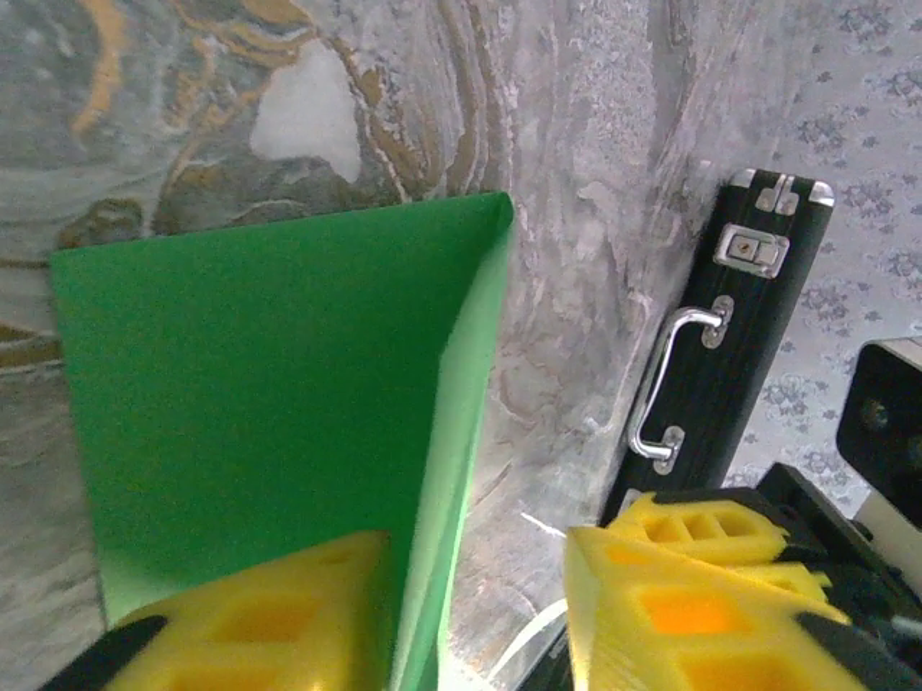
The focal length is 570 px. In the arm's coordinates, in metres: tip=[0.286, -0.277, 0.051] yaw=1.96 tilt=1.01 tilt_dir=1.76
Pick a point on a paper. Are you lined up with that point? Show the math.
Paper: pixel (261, 405)
Going straight down, the gripper lands at: (333, 478)
Offset right in the image: about -0.009 m
Offset up in the image: about 0.024 m
Image right, in the arm's axes = (cos(yaw), sin(yaw)) = (cos(1.96), sin(1.96)) = (-0.379, 0.925)
Image up, in the arm's axes = (-sin(yaw), cos(yaw)) = (-0.925, -0.379)
Move = offset right * image right + offset up * image up = -0.009 * (-0.379, 0.925) + 0.024 * (-0.925, -0.379) = (-0.019, -0.017) m
New position = tip + move = (0.286, -0.277) + (-0.019, -0.017) = (0.267, -0.294) m
Length of the move = sqrt((-0.019)^2 + (-0.017)^2) = 0.025 m
Lined up (within 0.02 m)? 0.025 >= 0.02, so no
